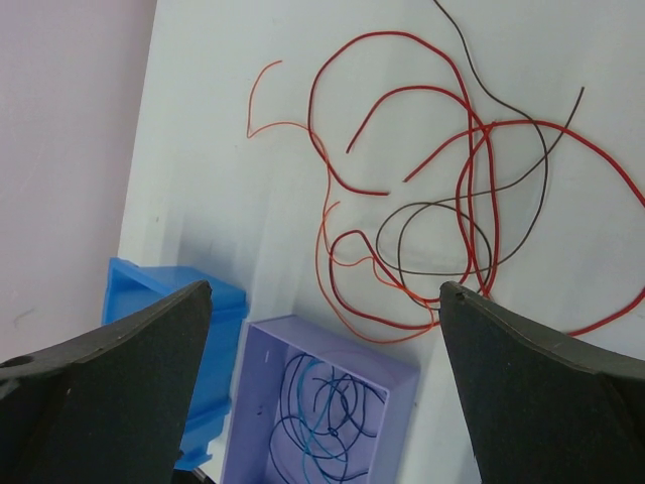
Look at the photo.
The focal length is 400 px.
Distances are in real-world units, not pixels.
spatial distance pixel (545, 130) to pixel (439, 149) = 0.089m
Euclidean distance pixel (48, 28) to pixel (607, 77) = 0.700m
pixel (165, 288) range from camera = 0.430m
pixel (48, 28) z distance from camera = 0.568m
